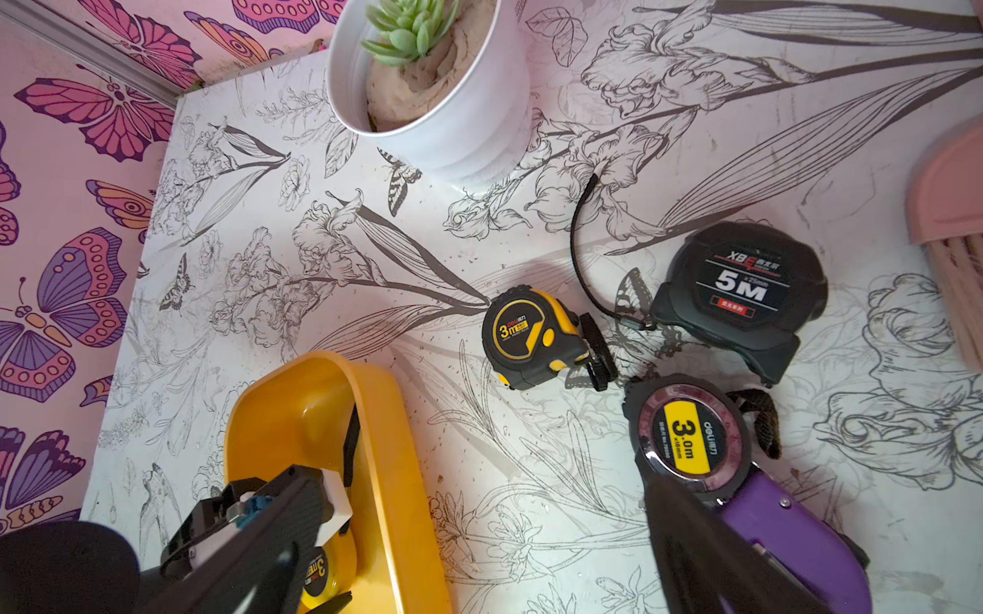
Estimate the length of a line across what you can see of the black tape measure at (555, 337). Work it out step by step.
True span ≈ 8.3 cm
Edges: (482, 337), (602, 338)
Span in the image = √((602 - 482)² + (338 - 337)²) = 120 px
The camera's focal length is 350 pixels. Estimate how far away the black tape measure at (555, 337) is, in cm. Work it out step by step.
Depth = focal length × true span / span in the image = 350 × 8.3 / 120 = 24.2 cm
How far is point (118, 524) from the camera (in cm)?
48.1
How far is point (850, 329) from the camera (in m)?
0.188
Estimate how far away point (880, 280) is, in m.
0.186
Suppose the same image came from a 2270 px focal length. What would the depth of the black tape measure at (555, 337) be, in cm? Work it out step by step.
Depth = focal length × true span / span in the image = 2270 × 8.3 / 120 = 157.0 cm
